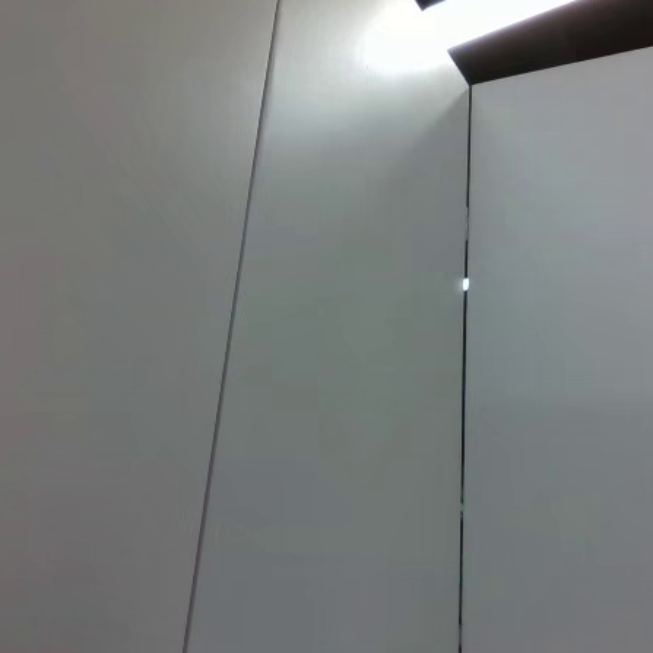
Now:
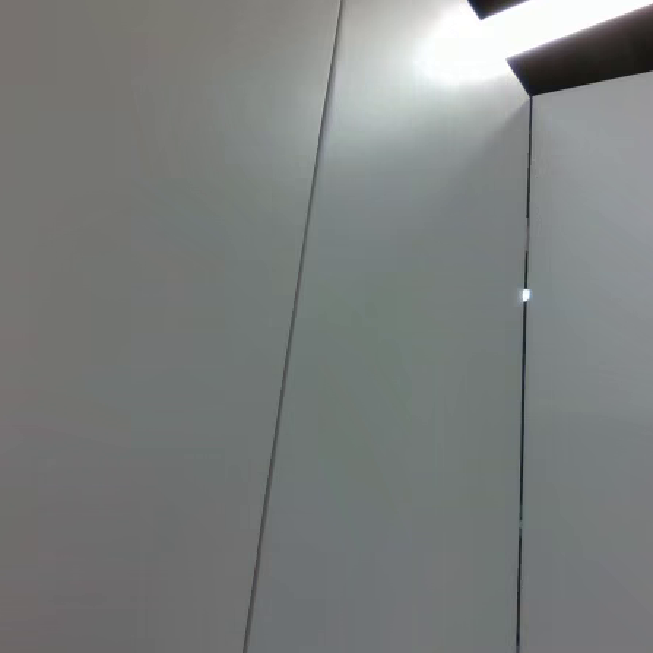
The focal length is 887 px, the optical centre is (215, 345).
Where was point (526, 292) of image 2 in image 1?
[466, 281]
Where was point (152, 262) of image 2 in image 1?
[88, 255]
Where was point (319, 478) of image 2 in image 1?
[262, 472]
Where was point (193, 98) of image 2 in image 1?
[129, 86]
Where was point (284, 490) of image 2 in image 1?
[227, 485]
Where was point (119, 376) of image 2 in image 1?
[54, 373]
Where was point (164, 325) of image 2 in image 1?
[101, 319]
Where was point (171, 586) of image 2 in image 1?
[111, 588]
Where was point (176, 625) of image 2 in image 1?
[116, 628]
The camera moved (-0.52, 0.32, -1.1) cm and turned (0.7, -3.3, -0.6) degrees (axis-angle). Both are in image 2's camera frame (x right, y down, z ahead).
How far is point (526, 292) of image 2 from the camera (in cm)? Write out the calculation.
Same point in image 1: (466, 281)
Lens distortion: small
With the camera's turn undone = (466, 281) rotated by (-0.7, 3.3, 0.6) degrees = (523, 294)
Parallax in x = 523 - 526 = -3 px, too small to triangulate
Estimated depth ~ 105.5 cm
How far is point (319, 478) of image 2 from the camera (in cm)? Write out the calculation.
Same point in image 1: (262, 472)
Lens distortion: small
With the camera's turn undone = (262, 472) rotated by (-0.7, 3.3, 0.6) degrees = (312, 484)
Parallax in x = 312 - 319 = -7 px, too small to triangulate
Estimated depth ~ 63.4 cm
